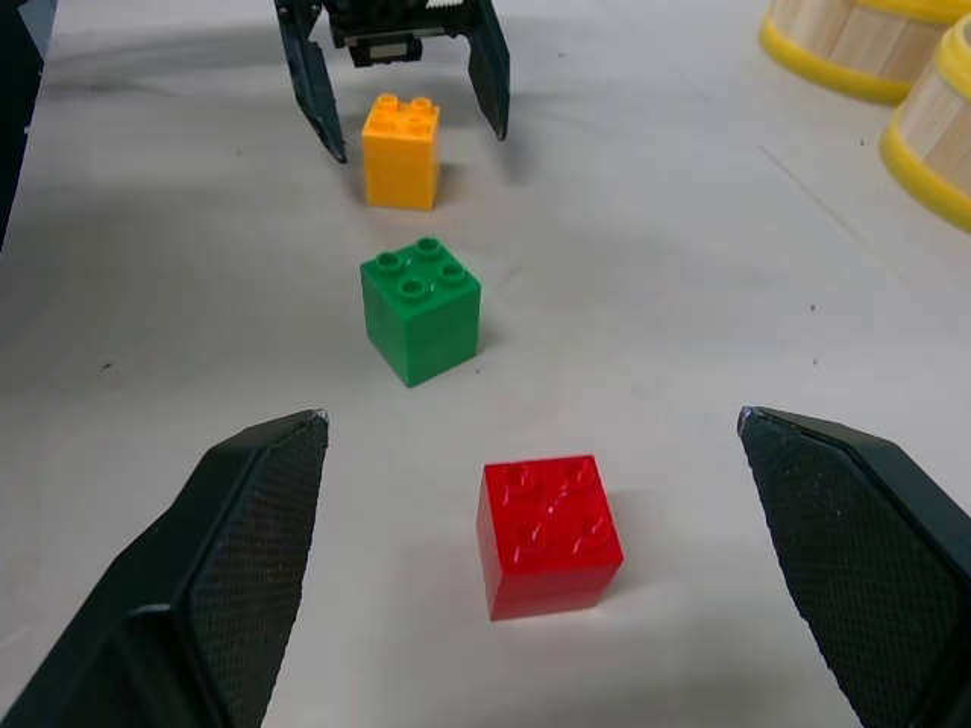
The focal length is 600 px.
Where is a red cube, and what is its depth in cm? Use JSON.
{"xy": [549, 533], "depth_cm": 13.7}
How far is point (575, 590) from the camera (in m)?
0.145
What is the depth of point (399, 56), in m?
0.287
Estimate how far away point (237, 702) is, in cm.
6.4
